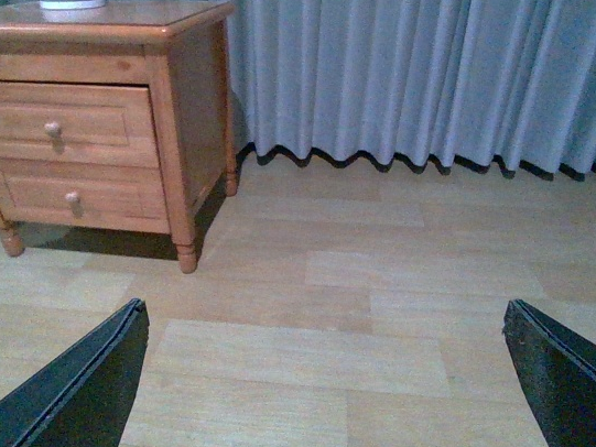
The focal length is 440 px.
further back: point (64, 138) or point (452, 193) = point (452, 193)
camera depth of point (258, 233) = 1.080 m
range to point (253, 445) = 0.620 m
